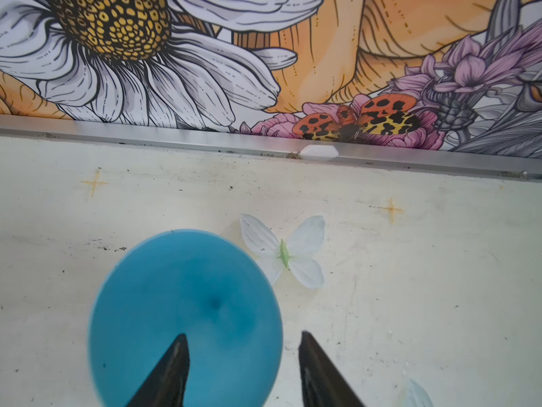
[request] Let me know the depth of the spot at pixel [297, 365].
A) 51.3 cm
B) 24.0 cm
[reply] B
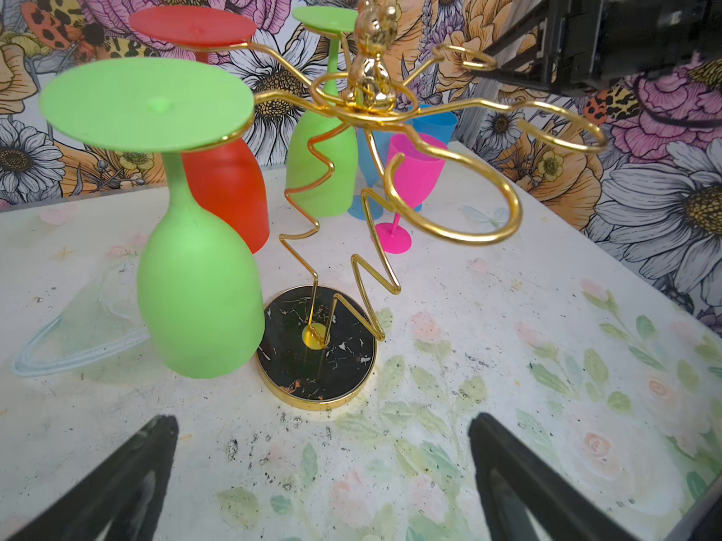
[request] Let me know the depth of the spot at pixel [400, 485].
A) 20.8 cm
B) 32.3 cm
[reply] B
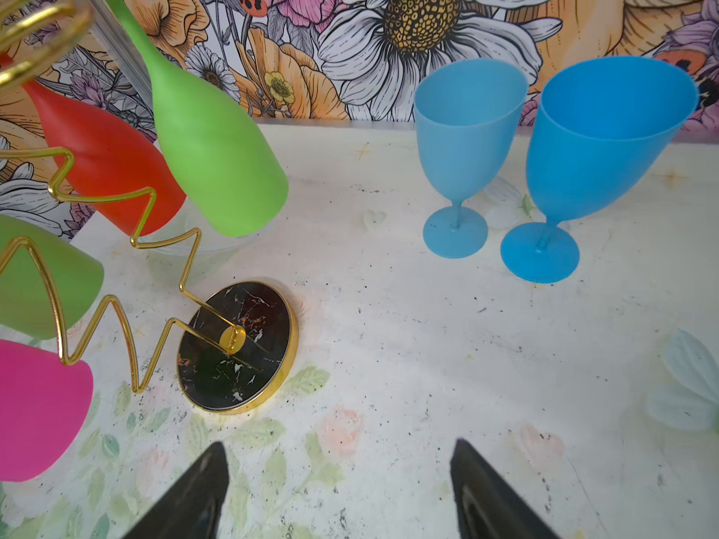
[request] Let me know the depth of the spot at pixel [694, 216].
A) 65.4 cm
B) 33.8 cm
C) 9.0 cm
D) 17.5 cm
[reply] B
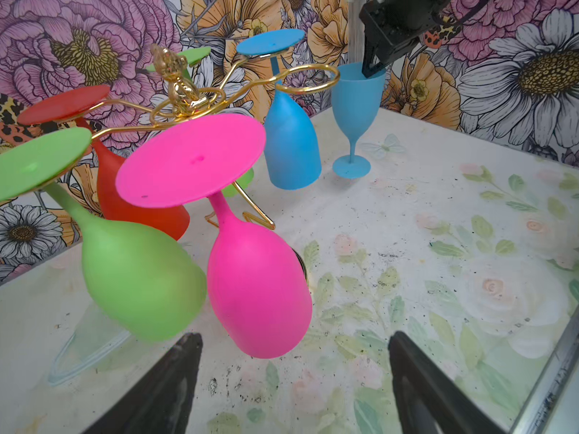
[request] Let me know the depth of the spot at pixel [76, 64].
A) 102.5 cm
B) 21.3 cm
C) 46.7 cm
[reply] C
